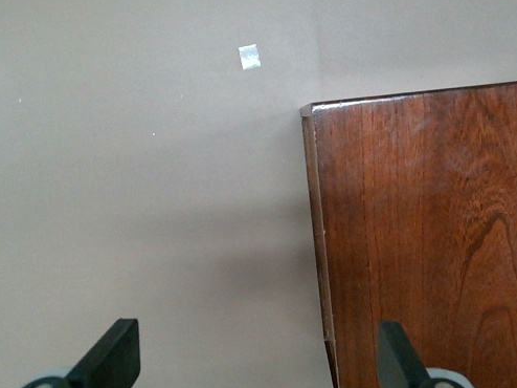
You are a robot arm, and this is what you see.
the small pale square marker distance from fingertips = 43.6 cm
